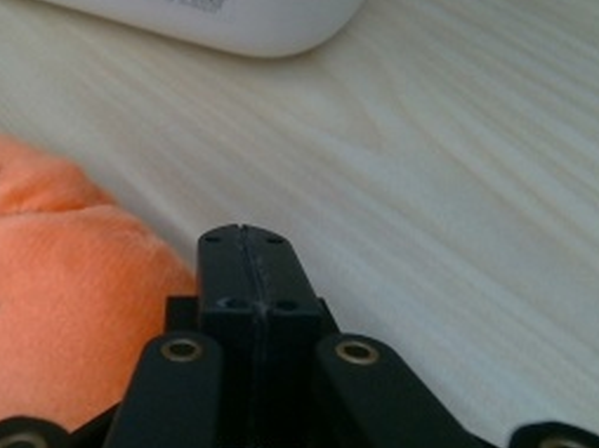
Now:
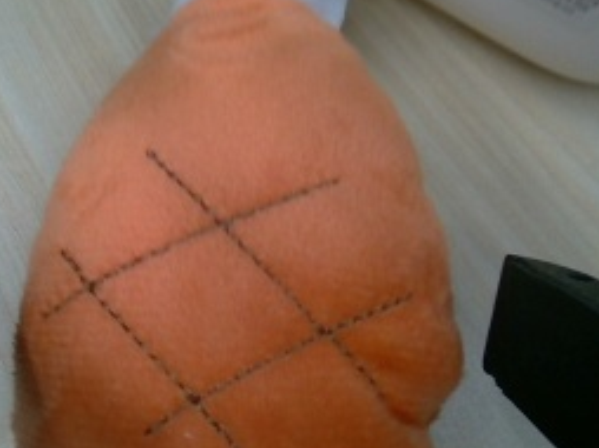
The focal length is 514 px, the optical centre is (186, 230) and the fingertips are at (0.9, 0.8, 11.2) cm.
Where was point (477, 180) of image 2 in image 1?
[217, 146]
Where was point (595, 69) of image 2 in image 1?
[265, 45]
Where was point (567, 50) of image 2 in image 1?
[238, 37]
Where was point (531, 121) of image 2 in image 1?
[253, 95]
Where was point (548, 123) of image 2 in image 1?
[266, 93]
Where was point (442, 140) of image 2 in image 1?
[186, 125]
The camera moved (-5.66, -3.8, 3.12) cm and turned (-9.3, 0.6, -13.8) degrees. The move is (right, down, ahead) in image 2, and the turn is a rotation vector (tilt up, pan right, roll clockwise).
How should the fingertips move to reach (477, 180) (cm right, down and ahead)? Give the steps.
Match in image 1: (217, 146)
Lens distortion: small
Corrected for the turn = (217, 146) rotated by (9.3, -0.6, 13.8) degrees = (243, 68)
Parallax in x = 243 - 477 = -234 px
Pixels from centre = 243 - 186 = 57 px
Depth = (focal length · move right - pixels from centre · move ahead) / parallax = (514 · (-5.66) - 57 · 3.12) / (-234) = (-2909.24 - 177.84) / (-234) = -3087.08 / (-234) = 13.2 cm
Right of the camera = (x - centre x) · depth / focal length = (477 - 186) · 13.2 / 514 = 7.5 cm
Down from the camera = (y - centre y) · depth / focal length = (180 - 230) · 13.2 / 514 = -1.3 cm
From the fingertips = (right, down, depth) - fingertips = (7.5, -1.3, 13.2) - (0.9, 0.8, 11.2) = (6.6, -2.1, 2.0) cm
Would closing now pinch that exact spot? no
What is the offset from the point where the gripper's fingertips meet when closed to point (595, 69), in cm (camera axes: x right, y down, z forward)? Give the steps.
Match in image 1: (265, 45)
Lens distortion: small
Corrected for the turn = (265, 45) rotated by (9.3, -0.6, 13.8) degrees = (320, -28)
Parallax in x = 320 - 595 = -275 px
Pixels from centre = 320 - 186 = 134 px
Depth = (focal length · move right - pixels from centre · move ahead) / parallax = (514 · (-5.66) - 134 · 3.12) / (-275) = (-2909.24 - 418.08) / (-275) = -3327.32 / (-275) = 12.1 cm
Right of the camera = (x - centre x) · depth / focal length = (595 - 186) · 12.1 / 514 = 9.6 cm
Down from the camera = (y - centre y) · depth / focal length = (69 - 230) · 12.1 / 514 = -3.8 cm
From the fingertips = (right, down, depth) - fingertips = (9.6, -3.8, 12.1) - (0.9, 0.8, 11.2) = (8.7, -4.6, 0.9) cm
Would closing now pinch that exact spot? no
